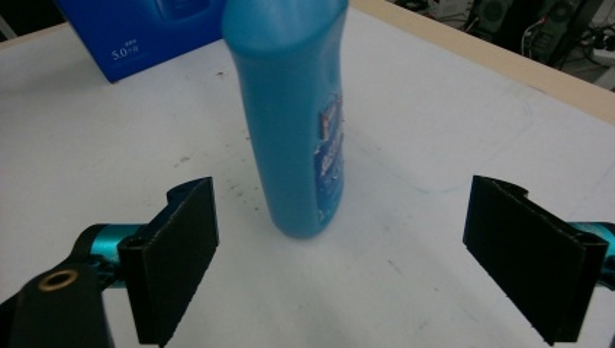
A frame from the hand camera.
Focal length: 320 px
**Pixel [343, 309] and pixel [287, 247]: which of them is farther from the lens?**
Pixel [287, 247].

**Who's closer to the camera, pixel [263, 332] or pixel [305, 134]?**
Pixel [305, 134].

**At what distance from the camera does pixel [493, 144] appear in centimeters?**
29.4 centimeters.

**is pixel [564, 250] further away than 4 centimeters from cam**
Yes.

